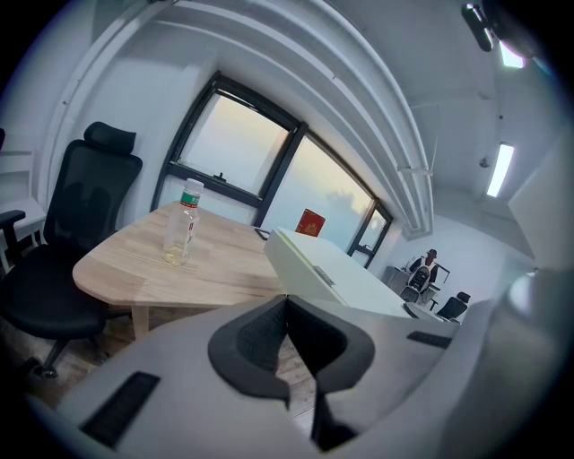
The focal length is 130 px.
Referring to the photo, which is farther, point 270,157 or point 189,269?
point 270,157

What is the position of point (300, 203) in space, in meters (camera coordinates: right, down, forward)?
(0.155, -0.276, 1.443)

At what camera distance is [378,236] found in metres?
2.37

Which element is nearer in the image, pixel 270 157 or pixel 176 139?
pixel 176 139

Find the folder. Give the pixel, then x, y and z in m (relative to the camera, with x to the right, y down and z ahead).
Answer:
(310, 222), at (0.149, -0.041, 0.826)

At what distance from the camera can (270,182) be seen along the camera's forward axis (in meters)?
1.19

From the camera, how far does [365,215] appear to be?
1.98 metres

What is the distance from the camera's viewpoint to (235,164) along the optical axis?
1.06 meters

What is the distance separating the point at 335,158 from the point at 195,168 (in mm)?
1409

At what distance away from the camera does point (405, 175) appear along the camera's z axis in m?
1.27

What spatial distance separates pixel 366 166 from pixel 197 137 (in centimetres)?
163.6

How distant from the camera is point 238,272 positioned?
36.9 centimetres

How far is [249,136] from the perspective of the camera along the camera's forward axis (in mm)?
1017

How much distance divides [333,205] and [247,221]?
3.485ft

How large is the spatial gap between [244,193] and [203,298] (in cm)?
104.3

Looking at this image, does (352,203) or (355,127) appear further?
(352,203)

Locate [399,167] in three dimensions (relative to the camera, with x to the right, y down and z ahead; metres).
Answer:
(1.282, -0.708, 1.195)

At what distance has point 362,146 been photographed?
3.780 feet
